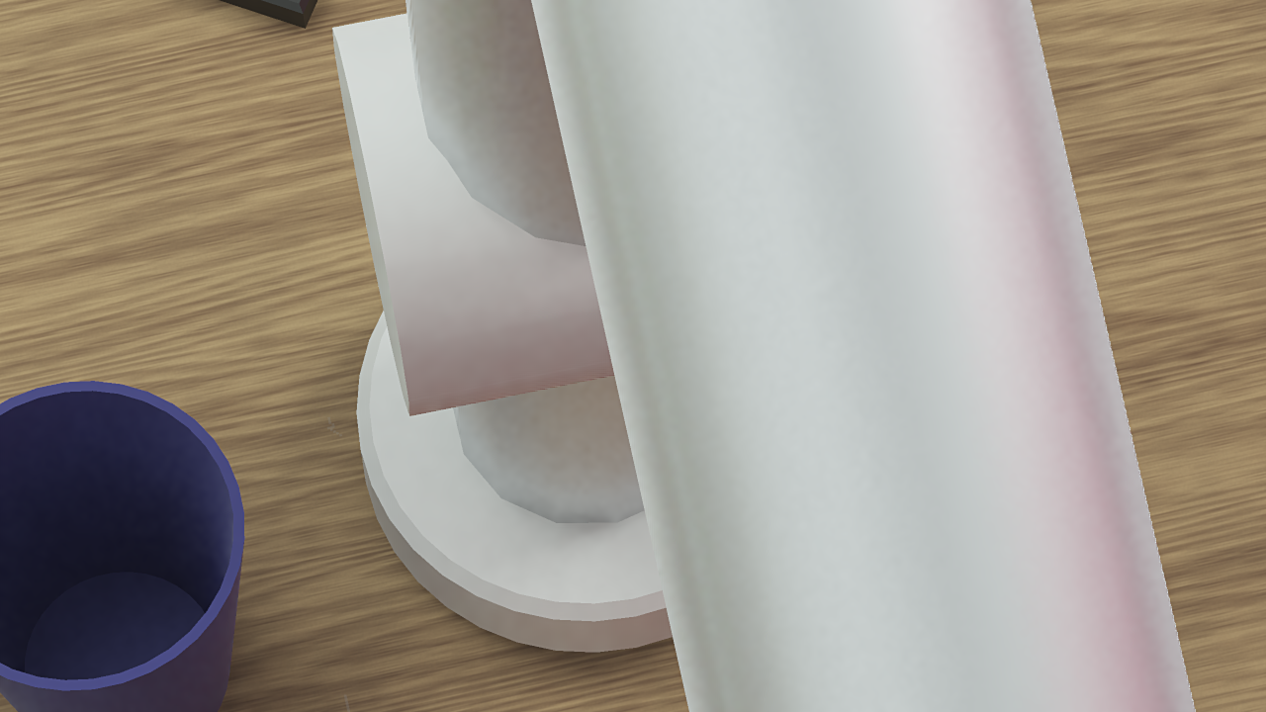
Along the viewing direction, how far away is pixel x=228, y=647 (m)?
Close to 1.28 metres.
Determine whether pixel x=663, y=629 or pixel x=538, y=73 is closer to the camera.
pixel x=538, y=73
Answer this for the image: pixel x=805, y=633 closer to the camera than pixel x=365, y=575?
Yep.
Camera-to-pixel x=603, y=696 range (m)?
Around 1.32 metres.
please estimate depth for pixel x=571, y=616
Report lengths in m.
About 1.30 metres.
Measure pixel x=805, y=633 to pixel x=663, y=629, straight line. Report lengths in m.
About 0.63 metres, straight-line.
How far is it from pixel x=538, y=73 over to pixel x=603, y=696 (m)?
Just about 0.31 metres.
